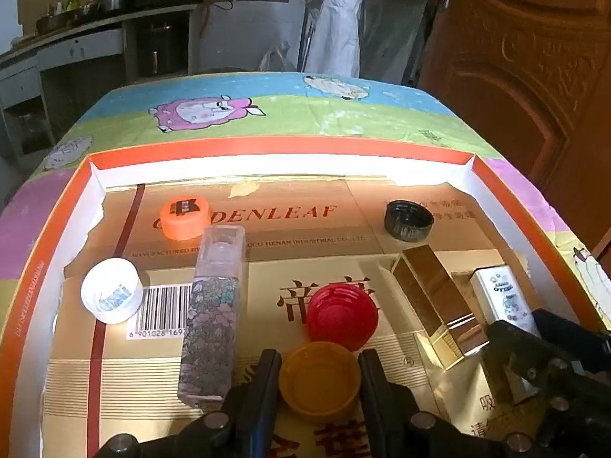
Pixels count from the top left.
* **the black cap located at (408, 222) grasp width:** 3 cm
